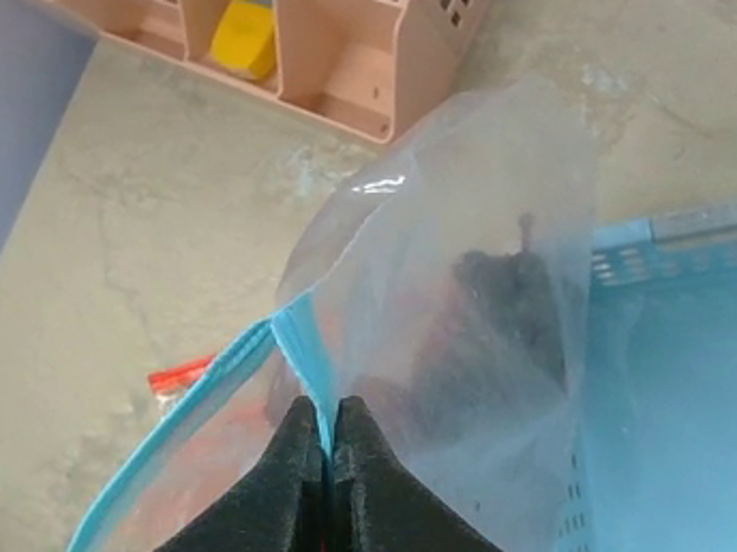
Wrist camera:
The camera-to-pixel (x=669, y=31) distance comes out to 477 millimeters.
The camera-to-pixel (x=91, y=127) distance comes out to 632 millimeters.
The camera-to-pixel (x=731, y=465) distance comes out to 420 millimeters.
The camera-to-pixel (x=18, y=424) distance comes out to 611 millimeters.
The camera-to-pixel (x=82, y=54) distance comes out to 684 millimeters.
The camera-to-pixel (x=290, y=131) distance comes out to 561 millimeters.
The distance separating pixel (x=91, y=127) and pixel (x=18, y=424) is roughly 230 millimeters.
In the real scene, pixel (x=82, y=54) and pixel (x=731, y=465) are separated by 563 millimeters, point to point.
